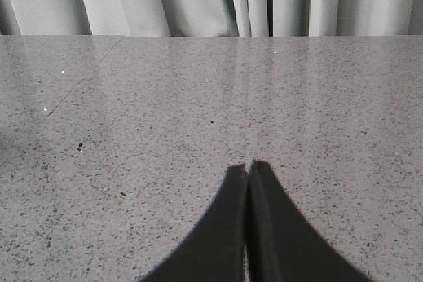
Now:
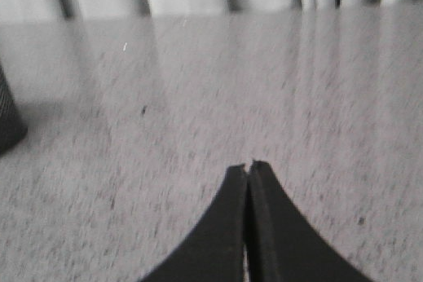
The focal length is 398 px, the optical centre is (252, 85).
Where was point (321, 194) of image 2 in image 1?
hidden
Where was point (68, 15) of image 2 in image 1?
[2, 32]
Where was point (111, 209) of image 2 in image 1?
[48, 246]
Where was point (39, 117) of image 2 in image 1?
out of view
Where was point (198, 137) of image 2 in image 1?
[131, 173]
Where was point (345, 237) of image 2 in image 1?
hidden
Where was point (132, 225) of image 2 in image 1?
[67, 261]
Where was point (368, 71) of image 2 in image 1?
[287, 107]
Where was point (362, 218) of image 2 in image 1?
hidden
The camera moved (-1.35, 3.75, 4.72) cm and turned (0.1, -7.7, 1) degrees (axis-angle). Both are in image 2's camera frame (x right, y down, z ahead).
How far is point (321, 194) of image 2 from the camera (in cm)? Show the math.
In image 1: hidden, so can't triangulate
Depth by eye ~ 23.7 cm
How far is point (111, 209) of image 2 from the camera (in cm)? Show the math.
In image 1: (48, 246)
Lens distortion: small
With the camera's turn undone = (48, 246) rotated by (-0.1, 7.7, -1) degrees = (114, 241)
Disparity in y = 241 - 209 = 32 px
Pixels from centre = 241 - 85 = 156 px
Depth = (focal length * move down - pixels from centre * move ahead) / disparity = (398 * 3.75 - 156 * 4.72) / 32 = (1492.5 - 736.32) / 32 = 756.18 / 32 = 23.6 cm
